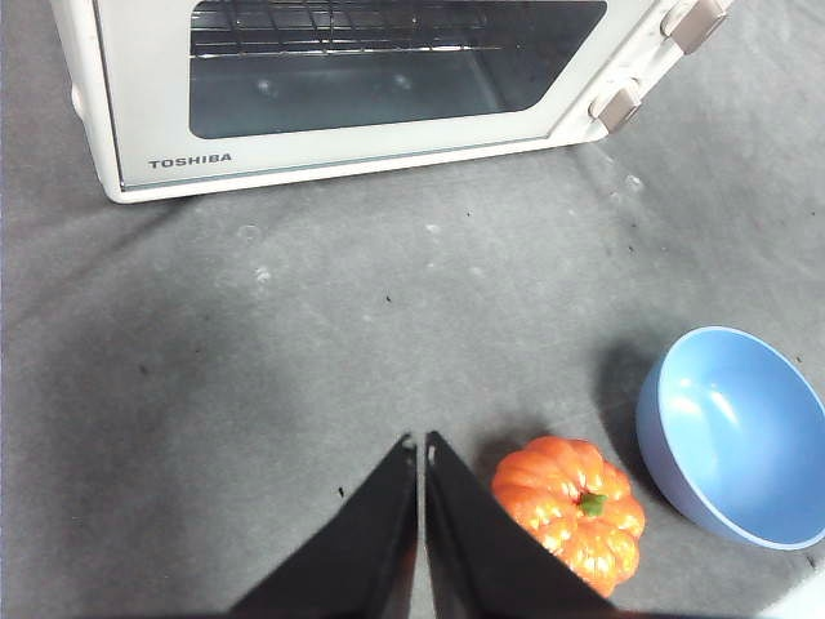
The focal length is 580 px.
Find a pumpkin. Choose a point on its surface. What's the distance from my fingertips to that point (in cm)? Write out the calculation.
Where the fingertips would meet: pixel (427, 450), depth ≈ 12.3 cm
Pumpkin: pixel (557, 486), depth ≈ 29.7 cm
Ahead = object depth − fingertip depth = 29.7 − 12.3 = 17.4 cm
Right of the fingertips ≈ 6.7 cm
Down from the fingertips ≈ 6.0 cm
Total distance = √(ahead² + right² + down²) = √(17.4² + 6.7² + 6.0²) = 19.6 cm
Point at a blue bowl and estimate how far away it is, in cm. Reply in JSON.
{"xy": [728, 418], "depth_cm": 41.8}
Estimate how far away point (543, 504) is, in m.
0.285
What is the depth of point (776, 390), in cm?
40.4
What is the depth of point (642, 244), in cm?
47.9
